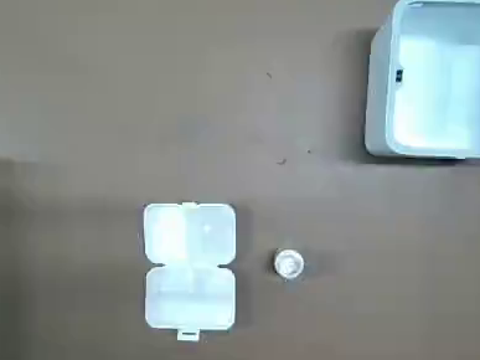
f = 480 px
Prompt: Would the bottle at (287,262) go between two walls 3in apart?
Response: Yes.

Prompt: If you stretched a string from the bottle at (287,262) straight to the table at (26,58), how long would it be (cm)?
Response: About 39.5cm.

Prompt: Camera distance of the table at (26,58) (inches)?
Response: About 22.5in.

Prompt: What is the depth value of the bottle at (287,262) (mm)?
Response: About 552mm.

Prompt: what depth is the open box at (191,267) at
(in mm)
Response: About 587mm.

